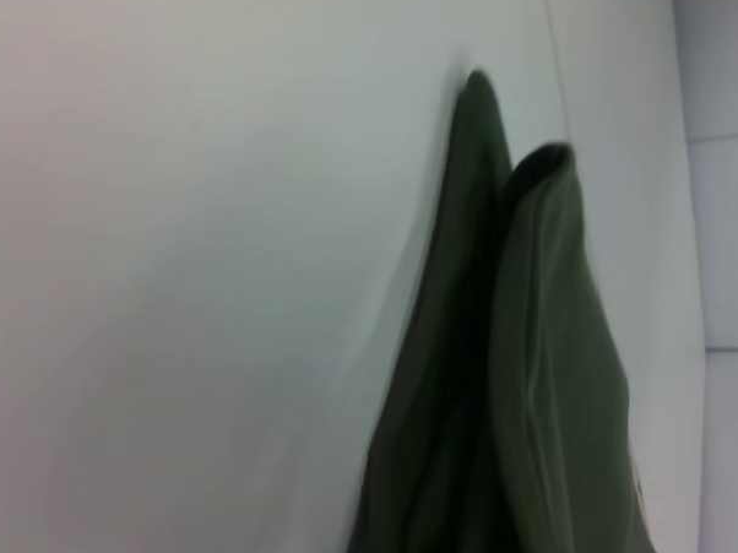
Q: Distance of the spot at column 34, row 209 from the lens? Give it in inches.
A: 4
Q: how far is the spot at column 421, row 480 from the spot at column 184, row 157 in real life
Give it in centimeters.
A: 11
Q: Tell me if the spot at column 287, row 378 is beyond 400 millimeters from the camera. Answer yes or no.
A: No
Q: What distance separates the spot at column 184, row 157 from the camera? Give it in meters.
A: 0.13
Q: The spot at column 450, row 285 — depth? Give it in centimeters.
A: 22
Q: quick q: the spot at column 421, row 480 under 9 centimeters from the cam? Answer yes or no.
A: No
